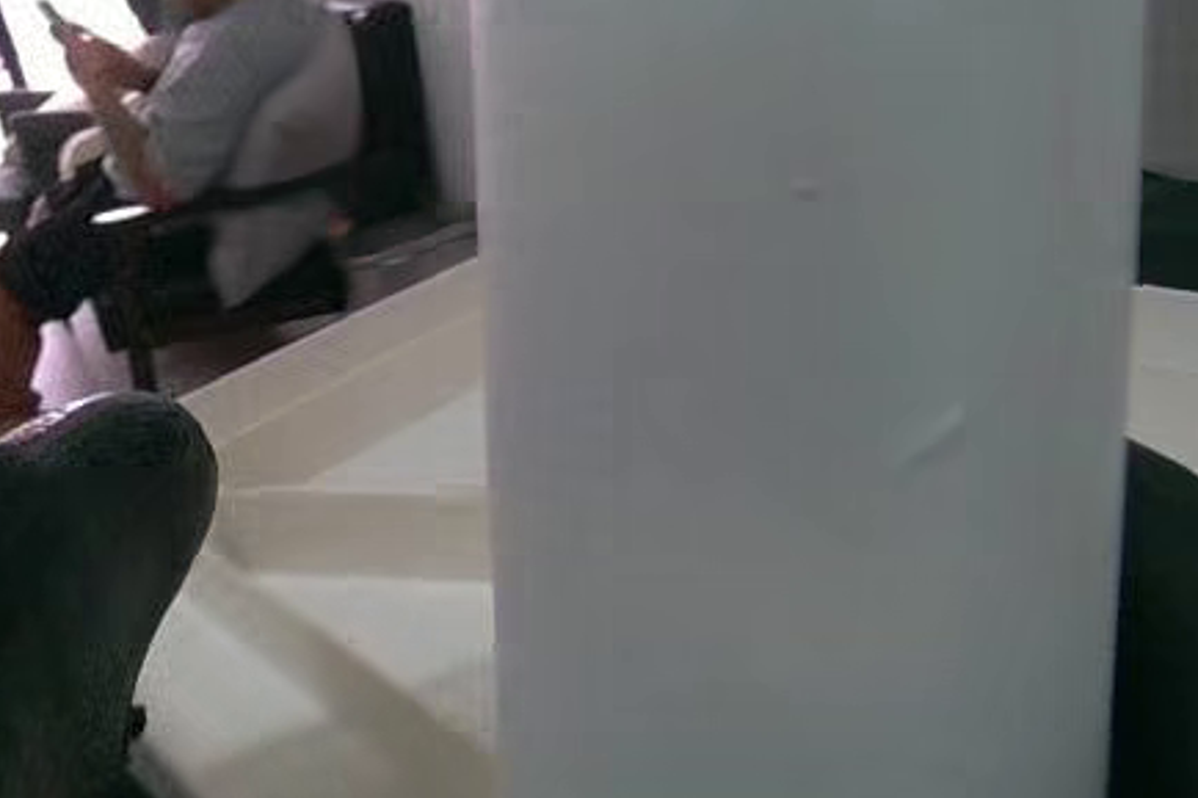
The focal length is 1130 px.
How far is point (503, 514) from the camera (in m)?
0.065
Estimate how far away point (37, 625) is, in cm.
6.7
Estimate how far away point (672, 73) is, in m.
0.055
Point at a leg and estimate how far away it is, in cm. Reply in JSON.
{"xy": [823, 363], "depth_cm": 5.6}
